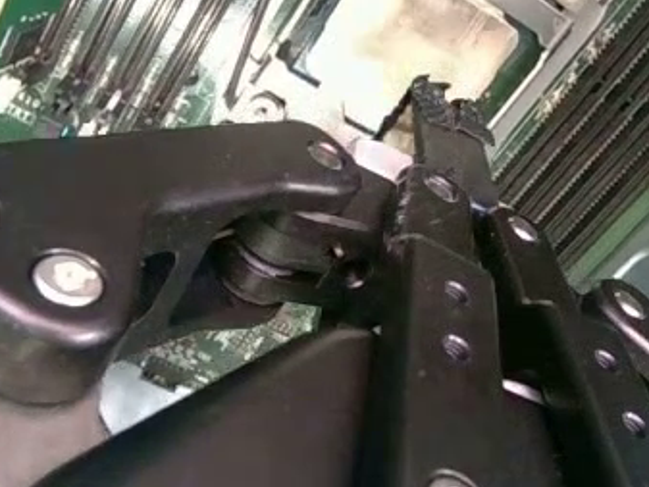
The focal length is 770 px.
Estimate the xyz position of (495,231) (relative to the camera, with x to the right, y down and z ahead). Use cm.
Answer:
(2.8, -0.2, 12.3)

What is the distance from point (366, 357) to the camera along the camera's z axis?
85mm

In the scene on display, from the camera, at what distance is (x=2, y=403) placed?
0.228 ft

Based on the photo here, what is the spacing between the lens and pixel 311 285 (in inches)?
4.43

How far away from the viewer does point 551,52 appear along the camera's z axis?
0.625 ft

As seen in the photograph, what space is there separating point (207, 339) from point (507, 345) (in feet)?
0.535

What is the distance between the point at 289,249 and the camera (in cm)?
11.1

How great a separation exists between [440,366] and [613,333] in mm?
35

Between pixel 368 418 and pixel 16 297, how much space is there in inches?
1.32

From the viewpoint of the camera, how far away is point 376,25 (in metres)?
0.183

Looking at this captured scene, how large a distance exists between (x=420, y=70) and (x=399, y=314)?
11.7cm

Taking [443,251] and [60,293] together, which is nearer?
[60,293]

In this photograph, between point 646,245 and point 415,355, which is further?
point 646,245

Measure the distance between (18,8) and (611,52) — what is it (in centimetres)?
14.3

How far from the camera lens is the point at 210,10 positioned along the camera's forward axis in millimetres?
189

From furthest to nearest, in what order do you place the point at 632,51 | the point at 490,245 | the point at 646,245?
the point at 646,245 → the point at 632,51 → the point at 490,245

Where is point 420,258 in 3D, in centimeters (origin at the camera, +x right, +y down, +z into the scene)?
(1.2, 0.2, 9.6)

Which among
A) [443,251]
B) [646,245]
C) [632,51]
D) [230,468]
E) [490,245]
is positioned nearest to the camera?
[230,468]

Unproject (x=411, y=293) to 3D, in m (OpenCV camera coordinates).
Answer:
(0.010, 0.006, 0.088)

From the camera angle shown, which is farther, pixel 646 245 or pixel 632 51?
pixel 646 245

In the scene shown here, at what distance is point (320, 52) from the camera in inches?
7.42

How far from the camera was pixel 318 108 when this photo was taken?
0.198 metres

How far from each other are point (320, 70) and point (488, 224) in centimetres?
8.1
